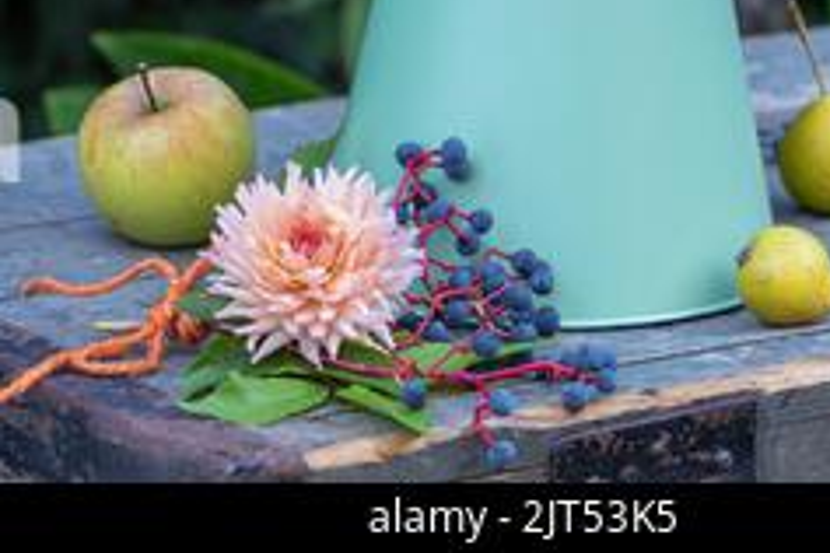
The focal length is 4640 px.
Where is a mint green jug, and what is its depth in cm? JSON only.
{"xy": [576, 22], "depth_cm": 182.2}
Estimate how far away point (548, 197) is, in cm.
181.6
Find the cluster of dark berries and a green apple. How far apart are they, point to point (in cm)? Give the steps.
Cluster of dark berries: at (481, 306), depth: about 176.1 cm
Green apple: at (166, 152), depth: about 187.6 cm
Offset across the image: about 13.7 cm
Depth offset = 187.6 - 176.1 = 11.5 cm
Straight-line distance = sqrt(offset across the image^2 + depth offset^2) = sqrt(13.7^2 + 11.5^2) = 17.9 cm
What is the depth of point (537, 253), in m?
1.815
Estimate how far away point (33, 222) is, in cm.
197.5
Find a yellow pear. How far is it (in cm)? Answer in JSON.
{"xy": [828, 148], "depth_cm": 193.7}
